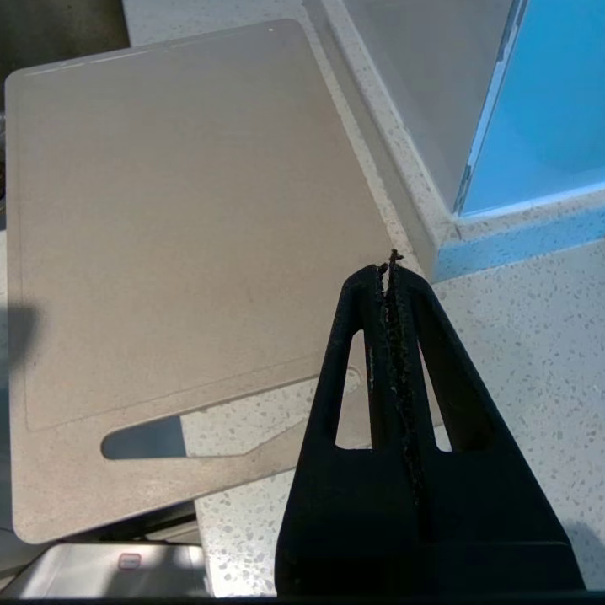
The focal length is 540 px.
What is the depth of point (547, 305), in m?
0.346
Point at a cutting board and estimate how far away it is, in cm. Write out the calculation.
Position in the image: (198, 224)
Edge pixels: (15, 309), (388, 236)
Apparent size = √((388 - 15)² + (309 - 236)²) = 380 px
Physical size ≈ 24.4 cm
Depth = focal length · physical size / apparent size = 540 · 24.4 / 380 = 34.7 cm
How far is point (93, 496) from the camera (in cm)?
28.7
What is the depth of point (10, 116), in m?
0.418
